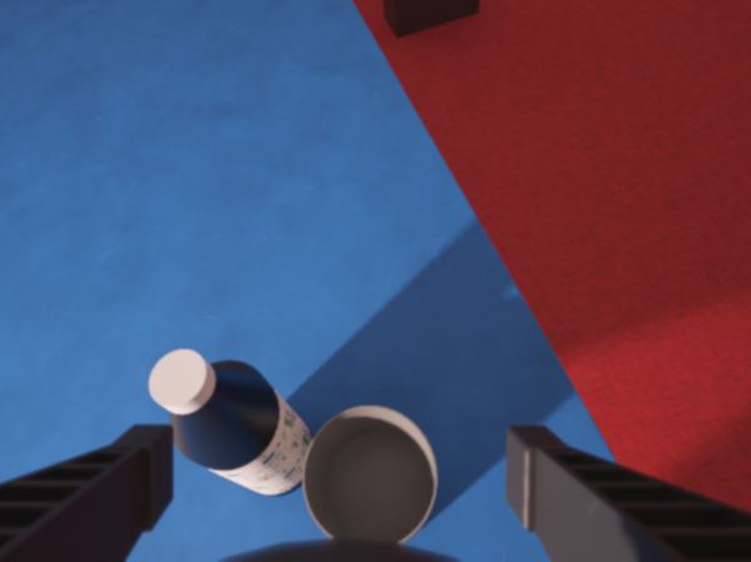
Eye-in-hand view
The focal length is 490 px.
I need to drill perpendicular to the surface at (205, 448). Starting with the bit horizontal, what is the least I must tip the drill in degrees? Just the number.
26
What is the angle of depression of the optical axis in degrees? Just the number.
60
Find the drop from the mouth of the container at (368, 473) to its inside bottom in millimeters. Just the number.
64
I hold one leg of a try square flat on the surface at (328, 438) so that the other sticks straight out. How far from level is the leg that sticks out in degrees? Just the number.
2
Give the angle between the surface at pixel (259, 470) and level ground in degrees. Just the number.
90
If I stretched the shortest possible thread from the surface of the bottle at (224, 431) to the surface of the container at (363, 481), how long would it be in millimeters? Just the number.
9
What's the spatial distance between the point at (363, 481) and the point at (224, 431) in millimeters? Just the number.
165
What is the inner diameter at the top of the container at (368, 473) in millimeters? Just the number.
89
